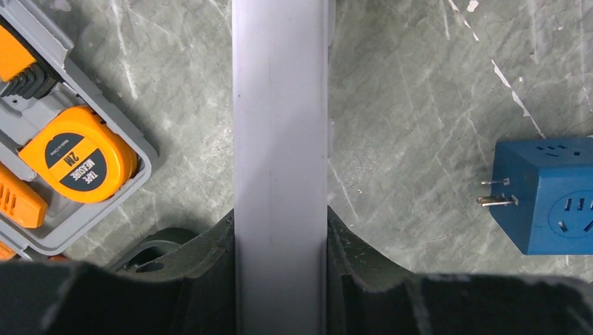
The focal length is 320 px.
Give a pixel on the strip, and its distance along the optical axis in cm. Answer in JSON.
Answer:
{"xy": [280, 104], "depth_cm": 9.8}

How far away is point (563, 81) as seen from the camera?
21.4 cm

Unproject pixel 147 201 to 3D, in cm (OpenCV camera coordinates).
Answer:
(-11.6, 2.6, 24.7)

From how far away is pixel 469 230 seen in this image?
0.829ft

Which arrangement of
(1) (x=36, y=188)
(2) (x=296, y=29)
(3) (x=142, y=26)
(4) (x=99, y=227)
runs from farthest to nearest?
(4) (x=99, y=227), (1) (x=36, y=188), (3) (x=142, y=26), (2) (x=296, y=29)

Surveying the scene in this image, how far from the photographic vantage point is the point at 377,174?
0.780 ft

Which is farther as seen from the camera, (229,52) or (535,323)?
(229,52)

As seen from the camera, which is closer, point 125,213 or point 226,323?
point 226,323

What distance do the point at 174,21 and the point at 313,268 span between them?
7.17 inches

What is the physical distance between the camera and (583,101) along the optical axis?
0.715ft

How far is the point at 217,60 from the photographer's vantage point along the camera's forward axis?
21.2 cm

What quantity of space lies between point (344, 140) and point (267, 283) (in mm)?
145

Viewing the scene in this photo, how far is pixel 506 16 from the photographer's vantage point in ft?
0.66

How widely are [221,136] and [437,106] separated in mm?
153

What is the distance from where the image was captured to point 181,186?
243mm

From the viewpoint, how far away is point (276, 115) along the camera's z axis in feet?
0.32

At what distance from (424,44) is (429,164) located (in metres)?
0.08

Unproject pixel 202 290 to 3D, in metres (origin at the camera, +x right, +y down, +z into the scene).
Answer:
(-0.021, 0.028, 0.072)
